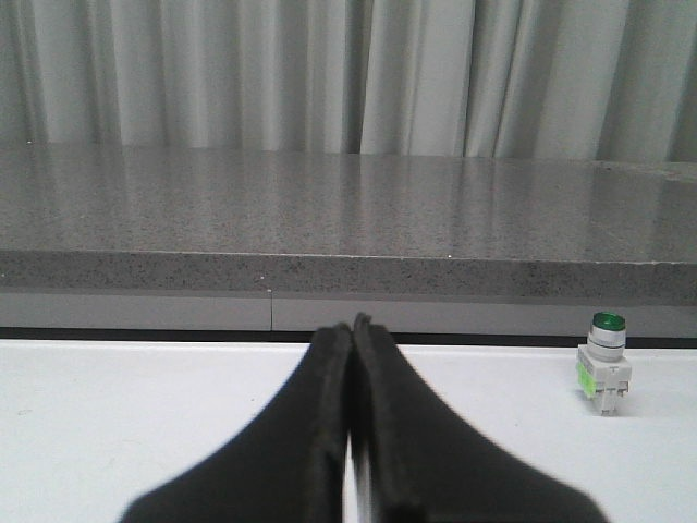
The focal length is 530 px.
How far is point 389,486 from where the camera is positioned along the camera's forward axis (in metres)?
0.064

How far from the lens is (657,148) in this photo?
3.785 feet

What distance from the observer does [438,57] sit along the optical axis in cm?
106.3

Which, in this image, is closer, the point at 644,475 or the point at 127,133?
the point at 644,475

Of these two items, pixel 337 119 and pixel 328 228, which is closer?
pixel 328 228

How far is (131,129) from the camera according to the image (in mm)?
1108

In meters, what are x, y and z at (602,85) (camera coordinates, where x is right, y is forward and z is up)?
(0.518, 1.101, 0.310)

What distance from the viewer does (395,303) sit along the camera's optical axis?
1.764ft

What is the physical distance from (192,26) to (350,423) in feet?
3.533

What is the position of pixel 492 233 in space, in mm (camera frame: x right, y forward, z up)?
(159, 595, 4)

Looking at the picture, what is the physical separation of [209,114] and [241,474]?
110.6cm

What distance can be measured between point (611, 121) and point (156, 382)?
1057 millimetres

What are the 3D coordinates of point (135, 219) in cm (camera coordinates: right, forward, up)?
(-24.6, 61.7, 2.0)

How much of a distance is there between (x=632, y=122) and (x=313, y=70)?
0.693m

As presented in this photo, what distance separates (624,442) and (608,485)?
0.180 ft

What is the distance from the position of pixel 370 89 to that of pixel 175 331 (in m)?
0.701

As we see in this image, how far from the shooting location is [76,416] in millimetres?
426

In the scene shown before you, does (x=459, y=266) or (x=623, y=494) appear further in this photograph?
(x=459, y=266)

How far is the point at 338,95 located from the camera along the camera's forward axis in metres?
1.091

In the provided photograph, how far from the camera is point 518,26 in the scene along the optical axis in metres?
1.051

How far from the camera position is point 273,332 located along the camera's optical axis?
1.805 ft

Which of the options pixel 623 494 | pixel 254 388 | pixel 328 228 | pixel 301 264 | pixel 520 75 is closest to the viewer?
pixel 623 494

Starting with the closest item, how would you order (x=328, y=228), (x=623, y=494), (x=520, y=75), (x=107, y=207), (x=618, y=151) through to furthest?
(x=623, y=494)
(x=328, y=228)
(x=107, y=207)
(x=520, y=75)
(x=618, y=151)
